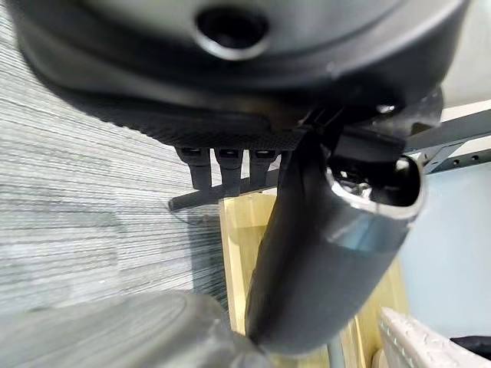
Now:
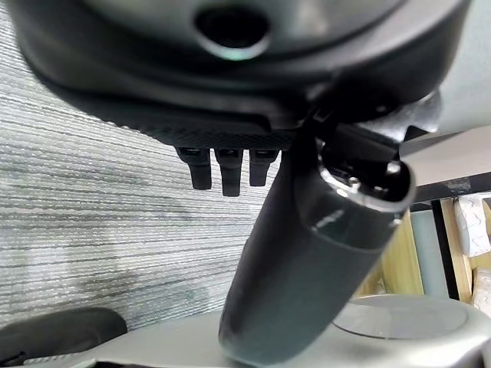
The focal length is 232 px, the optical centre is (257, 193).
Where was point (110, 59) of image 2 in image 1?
on the gripper
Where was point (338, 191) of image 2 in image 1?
moved
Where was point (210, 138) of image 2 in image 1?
on the gripper
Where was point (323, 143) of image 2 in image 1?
on the gripper
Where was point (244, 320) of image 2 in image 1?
on the gripper
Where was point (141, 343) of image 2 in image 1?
out of view
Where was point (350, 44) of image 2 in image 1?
on the gripper
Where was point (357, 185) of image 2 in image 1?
on the gripper
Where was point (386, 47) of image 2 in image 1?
on the gripper
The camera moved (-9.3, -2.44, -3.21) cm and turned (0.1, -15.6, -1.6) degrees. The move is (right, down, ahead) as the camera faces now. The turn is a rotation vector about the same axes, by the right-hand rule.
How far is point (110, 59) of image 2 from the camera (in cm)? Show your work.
In image 1: it moves with the camera, so can't triangulate
Depth by eye ~ 4.5 cm
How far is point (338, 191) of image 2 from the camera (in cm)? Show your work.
In image 1: it moved, so can't triangulate
Depth by eye ~ 5.3 cm
